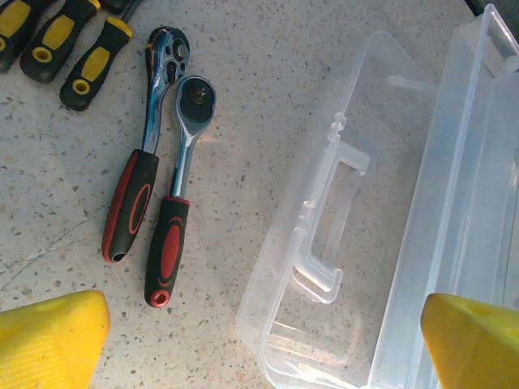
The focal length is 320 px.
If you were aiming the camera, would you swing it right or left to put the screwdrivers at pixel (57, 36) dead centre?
left
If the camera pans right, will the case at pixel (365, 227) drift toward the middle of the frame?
yes
